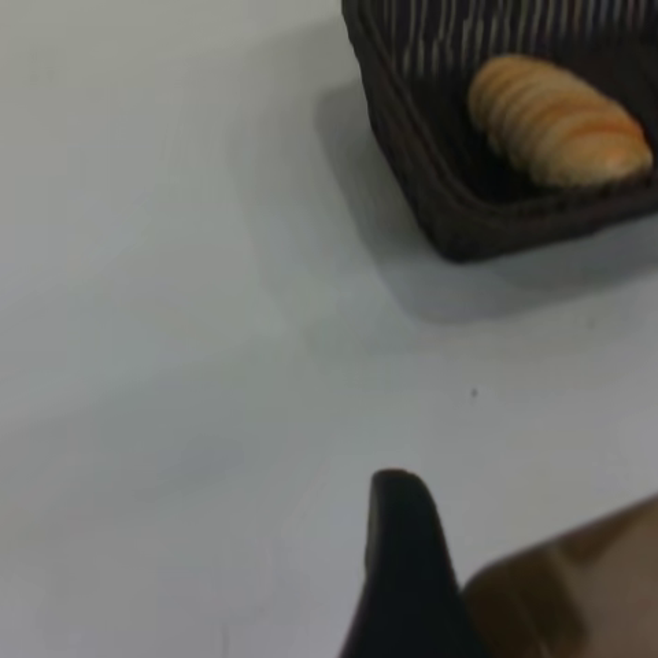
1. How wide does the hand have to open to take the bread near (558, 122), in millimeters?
64mm
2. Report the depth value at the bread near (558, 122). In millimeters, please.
465mm
